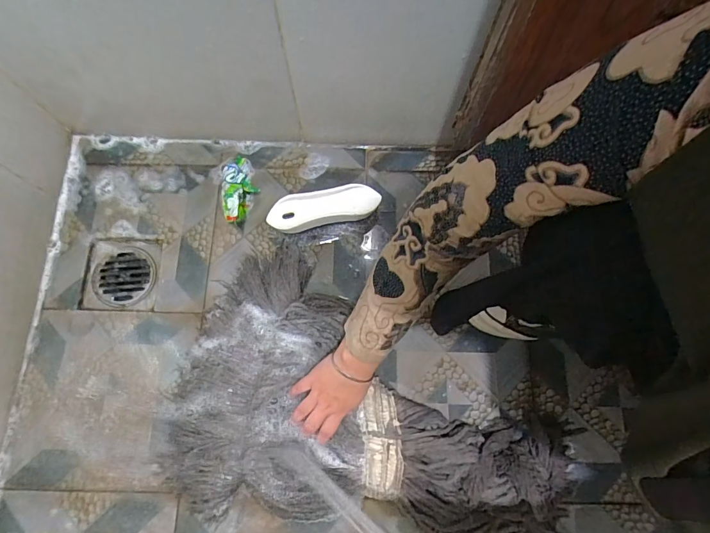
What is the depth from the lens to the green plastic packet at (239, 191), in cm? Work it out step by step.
Edge pixels: (238, 156), (240, 226)
Real size across the view ≈ 11.7 cm
Size in the image = √((240 - 238)² + (226 - 156)²) = 70 px
Focal length ≈ 390 px
Distance from the camera = focal length × real size / size in the image = 390 × 11.7 / 70 = 65.2 cm
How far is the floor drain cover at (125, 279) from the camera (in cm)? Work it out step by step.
Edge pixels: (85, 274), (158, 274)
Real size across the view ≈ 12.1 cm
Size in the image = 158 - 85 = 73 px
Distance from the camera = focal length × real size / size in the image = 390 × 12.1 / 73 = 64.6 cm
